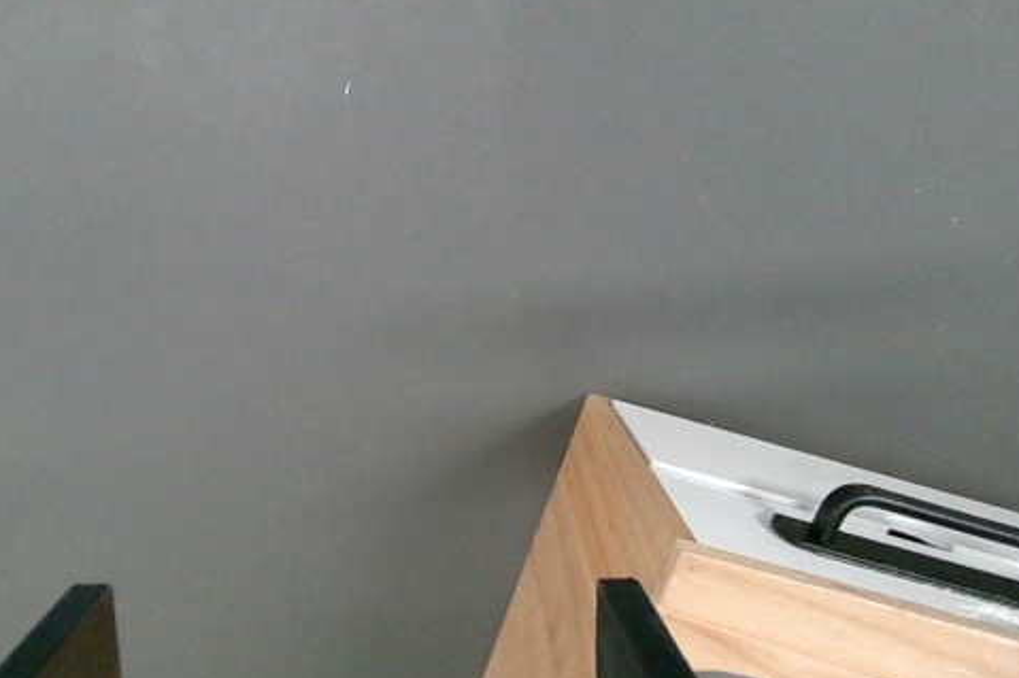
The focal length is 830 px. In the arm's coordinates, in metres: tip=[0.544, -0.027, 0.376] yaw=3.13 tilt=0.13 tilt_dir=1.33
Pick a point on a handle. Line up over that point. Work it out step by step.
Handle: at (924, 509)
Where the gripper would land: (411, 294)
Offset right in the picture: about 0.254 m
Offset up in the picture: about -0.083 m
Picture right, in the arm's axes = (cos(yaw), sin(yaw)) = (cos(3.13), sin(3.13)) = (-1.000, 0.012)
Picture up, in the arm's axes = (-sin(yaw), cos(yaw)) = (-0.012, -1.000)
Move = offset right * picture right + offset up * picture up = 0.254 * (-1.000, 0.012) + (-0.083) * (-0.012, -1.000) = (-0.253, 0.086) m
Target = tip + move = (0.544, -0.027) + (-0.253, 0.086) = (0.291, 0.059) m
Length of the move = sqrt((-0.253)^2 + 0.086^2) = 0.267 m
Lined up to begin with (within 0.02 m)? 0.267 >= 0.02, so no
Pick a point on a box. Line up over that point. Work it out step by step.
Box: at (724, 634)
Where the gripper would land: (411, 294)
Offset right in the picture: about 0.141 m
Offset up in the picture: about -0.116 m
Picture right, in the arm's axes = (cos(yaw), sin(yaw)) = (cos(3.13), sin(3.13)) = (-1.000, 0.012)
Picture up, in the arm's axes = (-sin(yaw), cos(yaw)) = (-0.012, -1.000)
Move = offset right * picture right + offset up * picture up = 0.141 * (-1.000, 0.012) + (-0.116) * (-0.012, -1.000) = (-0.140, 0.118) m
Target = tip + move = (0.544, -0.027) + (-0.140, 0.118) = (0.404, 0.091) m
Length of the move = sqrt((-0.140)^2 + 0.118^2) = 0.183 m
Lined up to begin with (within 0.02 m)? 0.183 >= 0.02, so no
